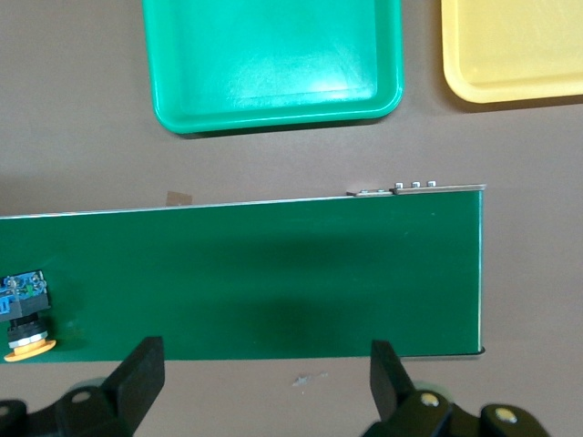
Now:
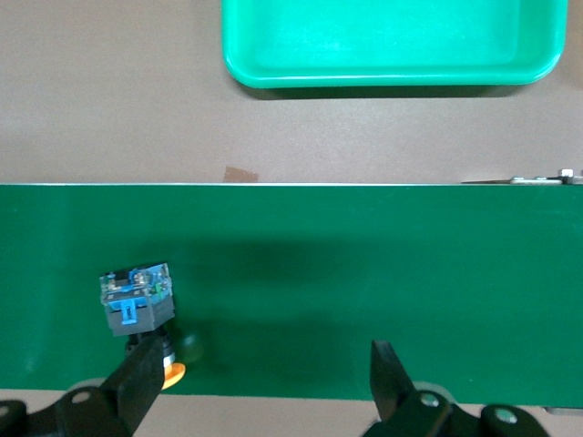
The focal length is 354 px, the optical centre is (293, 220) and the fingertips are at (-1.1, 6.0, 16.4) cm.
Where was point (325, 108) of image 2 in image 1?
[238, 142]
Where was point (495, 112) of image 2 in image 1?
[365, 136]
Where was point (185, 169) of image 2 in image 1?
[137, 195]
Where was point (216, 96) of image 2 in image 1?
[155, 138]
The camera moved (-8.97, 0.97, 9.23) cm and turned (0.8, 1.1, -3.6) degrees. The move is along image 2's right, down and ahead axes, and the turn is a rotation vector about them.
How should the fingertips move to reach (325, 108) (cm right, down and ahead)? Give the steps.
Same point in image 1: (238, 142)
Lens distortion: small
With the camera's turn undone = (238, 142) rotated by (-0.8, -1.1, 3.6) degrees = (236, 143)
Shift in x = 236 - 325 = -89 px
Pixels from centre = 236 - 293 = -57 px
Depth = (focal length × move right - pixels from centre × move ahead) / shift = (354 × (-8.97) - (-57) × 9.23) / (-89) = (-3175.38 - (-526.11)) / (-89) = -2649.27 / (-89) = 29.8 cm
Right of the camera = (x - centre x) × depth / focal length = (325 - 293) × 29.8 / 354 = 2.7 cm
Down from the camera = (y - centre y) × depth / focal length = (108 - 220) × 29.8 / 354 = -9.4 cm
From the fingertips = (right, down, depth) - fingertips = (2.7, -9.4, 29.8) - (-1.1, 6.0, 16.4) = (3.8, -15.4, 13.4) cm
Between the fingers? no
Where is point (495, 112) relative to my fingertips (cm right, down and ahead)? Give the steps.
Same point in image 1: (365, 136)
Lens distortion: small
With the camera's turn undone = (365, 136) rotated by (-0.8, -1.1, 3.6) degrees = (363, 146)
Shift in x = 363 - 495 = -132 px
Pixels from centre = 363 - 293 = 70 px
Depth = (focal length × move right - pixels from centre × move ahead) / shift = (354 × (-8.97) - 70 × 9.23) / (-132) = (-3175.38 - 646.1) / (-132) = -3821.48 / (-132) = 29.0 cm
Right of the camera ≈ 16.7 cm
Down from the camera ≈ -9.0 cm
From the fingertips = (right, down, depth) - fingertips = (16.7, -9.0, 29.0) - (-1.1, 6.0, 16.4) = (17.8, -15.0, 12.6) cm
Between the fingers? no
